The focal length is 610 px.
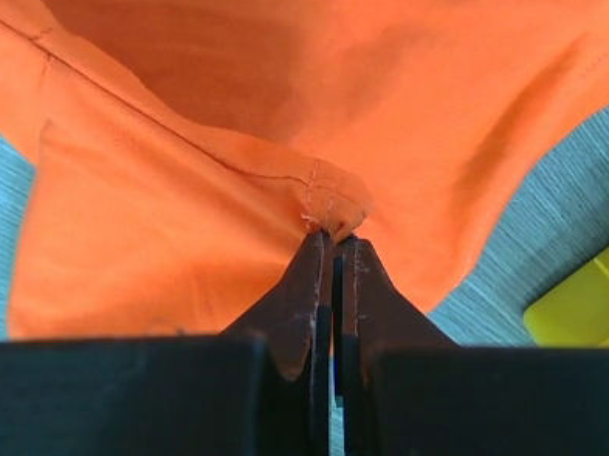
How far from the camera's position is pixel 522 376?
1.31 inches

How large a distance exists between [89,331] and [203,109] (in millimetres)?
82

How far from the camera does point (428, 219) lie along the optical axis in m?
0.256

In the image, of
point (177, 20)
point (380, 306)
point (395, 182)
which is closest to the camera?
point (380, 306)

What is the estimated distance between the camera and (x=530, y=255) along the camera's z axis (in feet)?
0.986

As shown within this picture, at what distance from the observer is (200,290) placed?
17.4 centimetres

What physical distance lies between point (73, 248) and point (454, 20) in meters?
0.148

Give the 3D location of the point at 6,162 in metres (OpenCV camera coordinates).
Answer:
(-0.101, -0.023, 0.214)

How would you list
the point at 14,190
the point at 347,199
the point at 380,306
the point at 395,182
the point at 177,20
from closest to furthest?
the point at 380,306 → the point at 347,199 → the point at 177,20 → the point at 14,190 → the point at 395,182

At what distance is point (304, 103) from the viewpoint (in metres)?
0.222

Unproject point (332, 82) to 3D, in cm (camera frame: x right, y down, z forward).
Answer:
(1.0, -5.3, 21.9)

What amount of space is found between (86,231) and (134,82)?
0.157 ft

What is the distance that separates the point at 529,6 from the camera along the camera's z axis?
0.211m

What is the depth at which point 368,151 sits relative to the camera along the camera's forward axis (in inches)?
9.44

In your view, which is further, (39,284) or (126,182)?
(39,284)

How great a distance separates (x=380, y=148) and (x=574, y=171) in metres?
0.102

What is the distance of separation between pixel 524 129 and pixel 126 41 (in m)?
0.153

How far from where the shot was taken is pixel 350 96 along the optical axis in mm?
224

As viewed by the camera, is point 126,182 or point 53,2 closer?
point 126,182

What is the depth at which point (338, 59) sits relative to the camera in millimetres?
214

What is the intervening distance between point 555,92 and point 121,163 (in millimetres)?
169

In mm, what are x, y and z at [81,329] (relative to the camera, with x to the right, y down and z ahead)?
(-67, 30, 192)

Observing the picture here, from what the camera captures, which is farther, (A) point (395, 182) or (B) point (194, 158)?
(A) point (395, 182)
